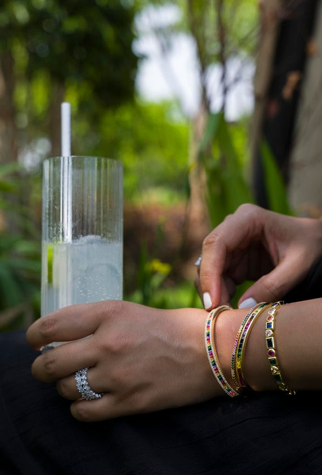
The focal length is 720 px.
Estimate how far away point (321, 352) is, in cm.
44.8
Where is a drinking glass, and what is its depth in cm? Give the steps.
Position in the image: (81, 231)
Opposite edges: (77, 302), (85, 156)
Apparent size = sqrt((85 - 77)**2 + (302 - 156)**2) = 146 px
Physical size ~ 11.2 cm
Depth = focal length * physical size / apparent size = 720 * 11.2 / 146 = 55.2 cm
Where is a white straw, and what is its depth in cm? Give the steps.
Position in the image: (65, 174)
Opposite edges: (65, 102), (67, 242)
Apparent size = sqrt((67 - 65)**2 + (242 - 102)**2) = 140 px
Physical size ~ 10.6 cm
Depth = focal length * physical size / apparent size = 720 * 10.6 / 140 = 54.5 cm
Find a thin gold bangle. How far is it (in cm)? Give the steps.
Position in the image: (213, 350)
Opposite edges: (209, 312), (230, 396)
Apparent size = sqrt((230 - 209)**2 + (396 - 312)**2) = 87 px
Physical size ~ 5.8 cm
Depth = focal length * physical size / apparent size = 720 * 5.8 / 87 = 48.0 cm
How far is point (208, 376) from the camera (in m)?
0.484
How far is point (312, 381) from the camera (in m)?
0.457
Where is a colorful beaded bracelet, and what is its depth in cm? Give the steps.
Position in the image: (272, 349)
Opposite edges: (272, 304), (281, 389)
Apparent size = sqrt((281 - 272)**2 + (389 - 304)**2) = 85 px
Physical size ~ 5.5 cm
Depth = focal length * physical size / apparent size = 720 * 5.5 / 85 = 46.6 cm
